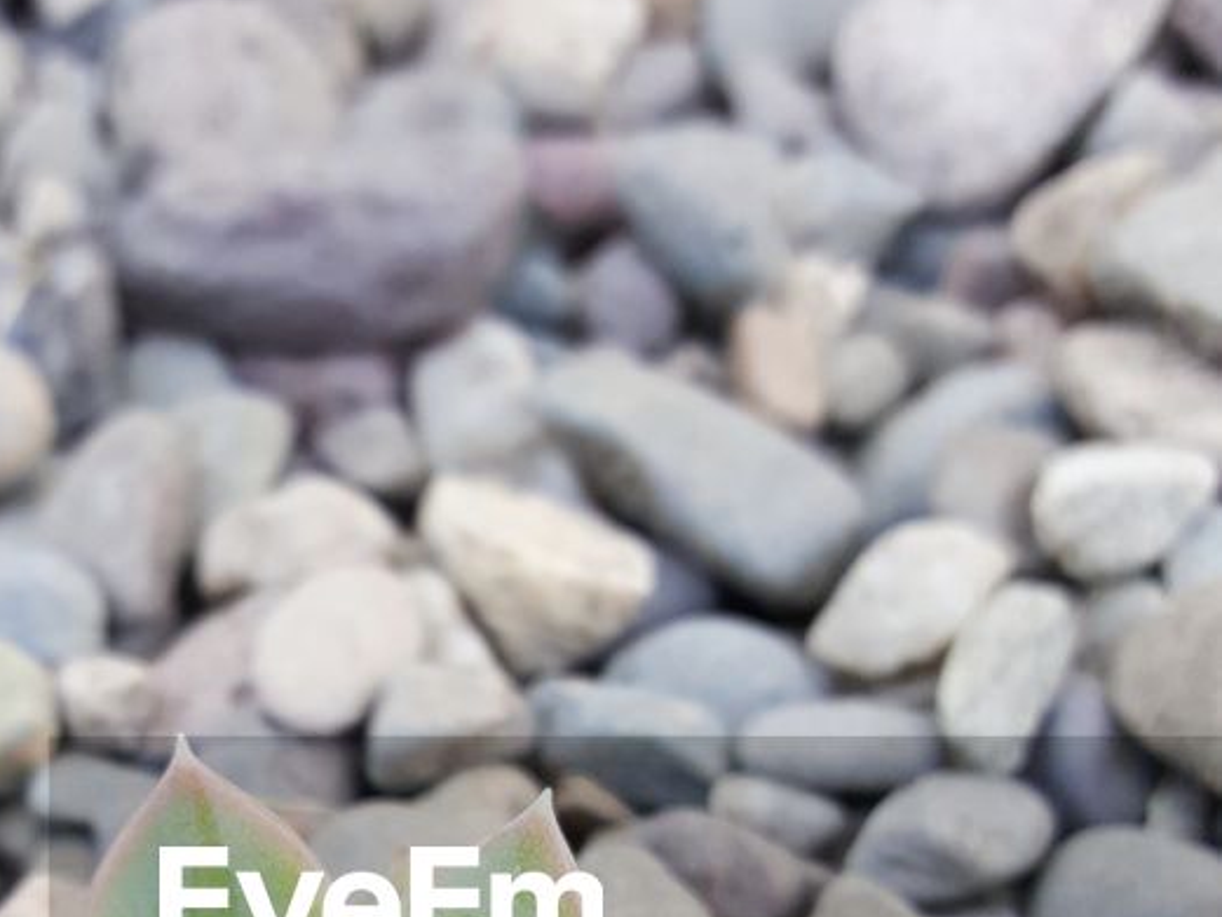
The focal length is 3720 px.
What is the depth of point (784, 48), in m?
0.502
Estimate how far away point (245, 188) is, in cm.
46.0
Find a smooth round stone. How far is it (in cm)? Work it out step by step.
Pixel: (1117, 505)
Edge pixels: (1037, 533), (1213, 472)
Apparent span = √((1213 - 1037)² + (533 - 472)²) = 186 px
Physical span ≈ 2.0 cm
Distance from the camera = focal length × physical span / apparent span = 3720 × 2.0 / 186 = 40.0 cm
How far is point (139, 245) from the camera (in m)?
0.464
